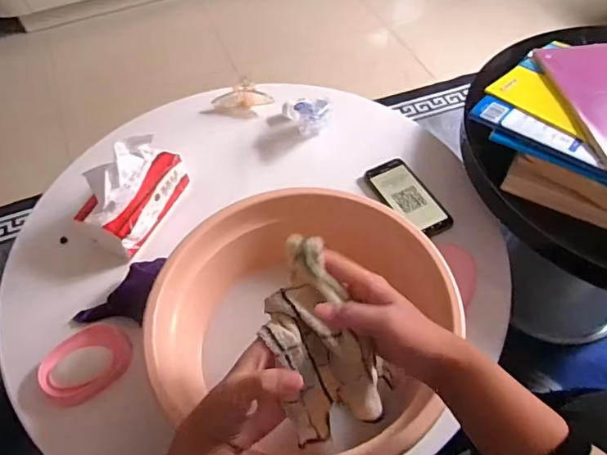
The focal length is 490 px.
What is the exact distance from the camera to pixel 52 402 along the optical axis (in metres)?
0.633

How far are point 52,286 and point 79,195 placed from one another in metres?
0.181

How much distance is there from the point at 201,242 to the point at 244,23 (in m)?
1.767

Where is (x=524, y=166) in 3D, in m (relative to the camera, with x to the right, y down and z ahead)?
(0.316, -0.087, 0.697)

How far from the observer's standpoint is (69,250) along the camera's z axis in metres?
0.815

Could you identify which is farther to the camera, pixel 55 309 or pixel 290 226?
pixel 55 309

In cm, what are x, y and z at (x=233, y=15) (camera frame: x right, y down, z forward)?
(-30.7, -92.4, 212.9)

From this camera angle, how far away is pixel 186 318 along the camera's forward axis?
0.620m

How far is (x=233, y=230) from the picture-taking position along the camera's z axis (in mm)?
655

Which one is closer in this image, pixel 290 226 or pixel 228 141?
pixel 290 226

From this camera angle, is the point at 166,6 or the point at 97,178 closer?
the point at 97,178

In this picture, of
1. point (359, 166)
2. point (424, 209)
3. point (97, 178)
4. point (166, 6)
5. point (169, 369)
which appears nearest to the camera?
point (169, 369)

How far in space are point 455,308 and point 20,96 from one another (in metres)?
2.002

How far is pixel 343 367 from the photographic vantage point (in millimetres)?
469

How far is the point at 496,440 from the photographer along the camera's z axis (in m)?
0.406

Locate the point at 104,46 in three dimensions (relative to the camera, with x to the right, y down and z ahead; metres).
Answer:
(-0.809, -0.738, 1.983)

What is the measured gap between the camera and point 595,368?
3.575 feet

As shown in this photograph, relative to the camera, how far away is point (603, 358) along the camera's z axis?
1.102 m

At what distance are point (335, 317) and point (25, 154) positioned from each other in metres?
2.015

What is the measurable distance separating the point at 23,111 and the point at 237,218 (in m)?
1.734

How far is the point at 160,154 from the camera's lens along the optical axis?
83.0 cm

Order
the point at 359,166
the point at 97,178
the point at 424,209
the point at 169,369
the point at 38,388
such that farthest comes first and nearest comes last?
1. the point at 359,166
2. the point at 424,209
3. the point at 97,178
4. the point at 38,388
5. the point at 169,369

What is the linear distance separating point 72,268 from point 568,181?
0.763 m
